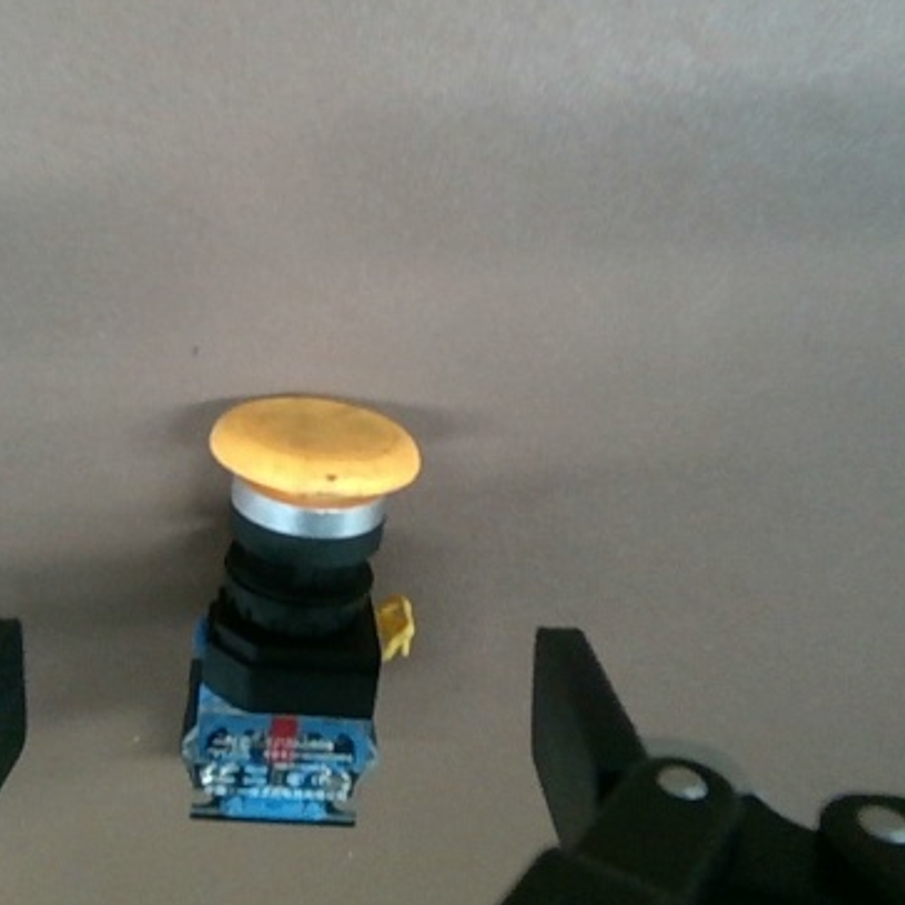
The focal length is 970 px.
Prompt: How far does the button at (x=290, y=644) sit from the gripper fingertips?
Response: 1.1 cm

